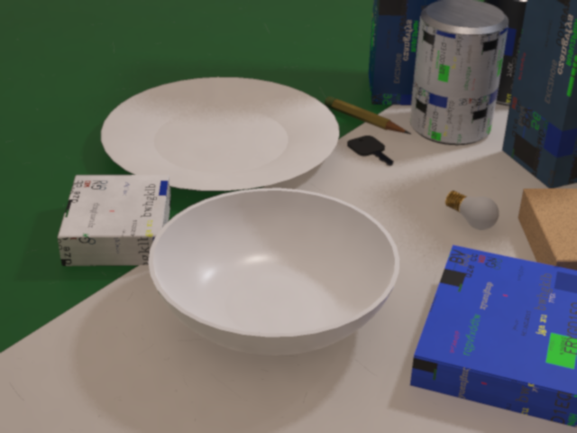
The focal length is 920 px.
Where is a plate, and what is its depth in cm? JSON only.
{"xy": [220, 133], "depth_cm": 81.5}
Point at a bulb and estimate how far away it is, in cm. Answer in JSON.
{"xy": [474, 209], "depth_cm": 69.0}
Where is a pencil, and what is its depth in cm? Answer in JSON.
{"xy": [363, 115], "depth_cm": 84.2}
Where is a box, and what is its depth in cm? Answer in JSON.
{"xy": [114, 219], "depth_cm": 66.0}
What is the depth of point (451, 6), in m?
0.792
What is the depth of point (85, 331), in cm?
59.8
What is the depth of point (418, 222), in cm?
71.1
